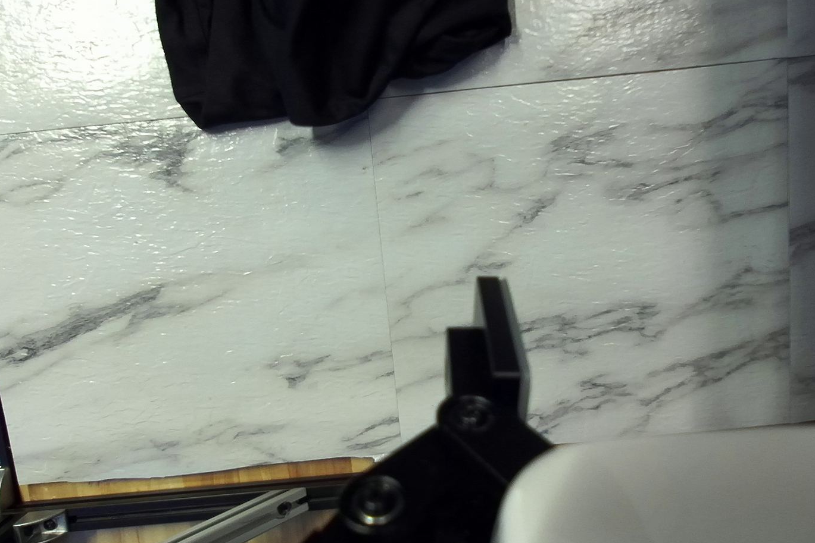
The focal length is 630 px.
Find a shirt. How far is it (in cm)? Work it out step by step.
Pixel: (328, 37)
Opposite edges: (164, 47), (486, 47)
Size in pixels = 486 − 164 = 322 px
Real size ≈ 22.8 cm
Distance from the camera = focal length × real size / size in pixels = 630 × 22.8 / 322 = 44.6 cm
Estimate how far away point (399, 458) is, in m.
0.104
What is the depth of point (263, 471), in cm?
49.9
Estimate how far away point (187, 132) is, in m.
0.457
